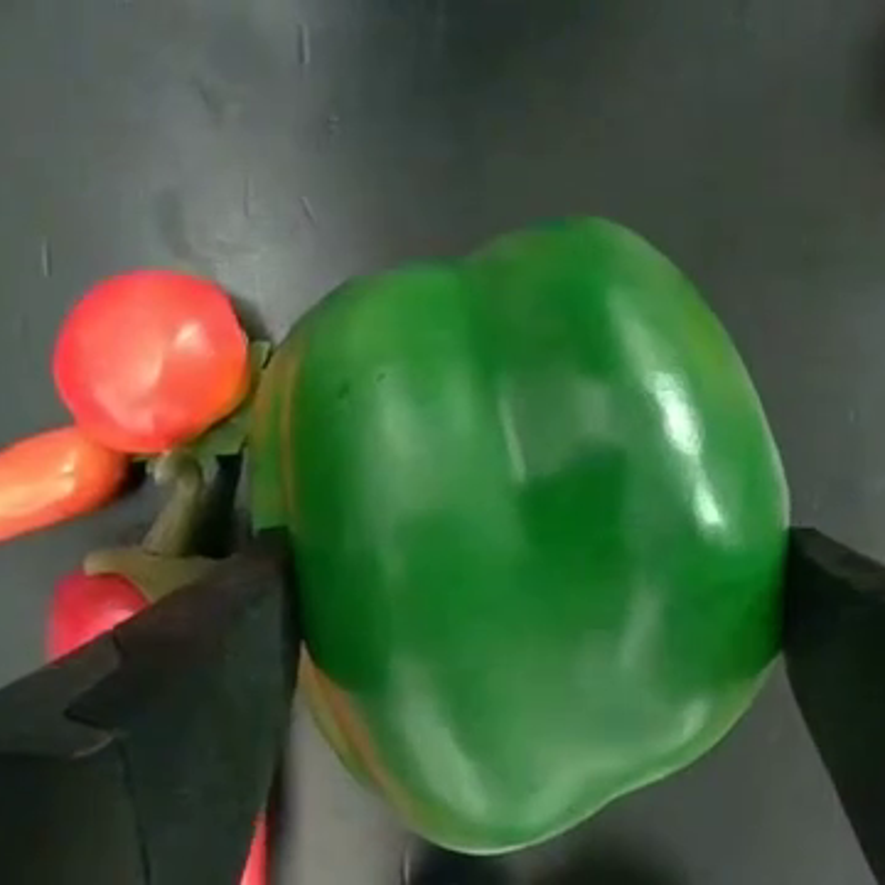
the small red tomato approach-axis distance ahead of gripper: 3 centimetres
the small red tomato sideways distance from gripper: Left by 6 centimetres
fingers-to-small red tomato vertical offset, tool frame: Up by 2 centimetres
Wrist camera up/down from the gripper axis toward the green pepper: Up
